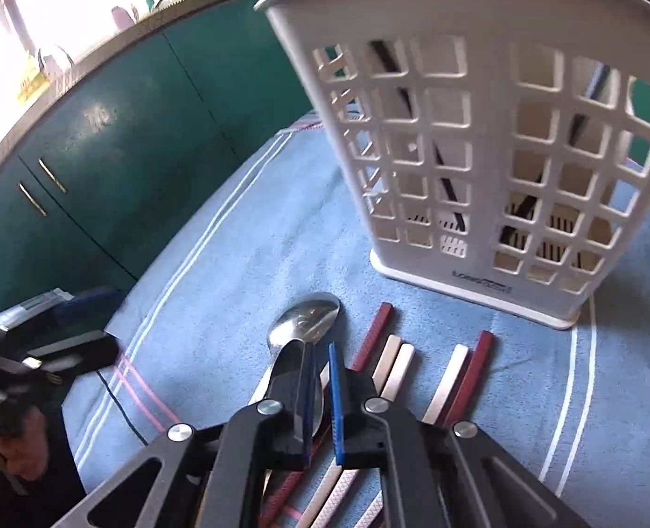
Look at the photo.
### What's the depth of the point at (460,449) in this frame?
Estimated at 5.6 centimeters.

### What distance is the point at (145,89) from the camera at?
Depth: 40.3 centimeters.

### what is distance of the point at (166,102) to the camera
Roughly 44.8 centimeters.

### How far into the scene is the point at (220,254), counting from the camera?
Maybe 24.1 centimeters.

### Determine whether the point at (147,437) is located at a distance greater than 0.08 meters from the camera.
Yep.

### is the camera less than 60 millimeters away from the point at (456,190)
Nope.

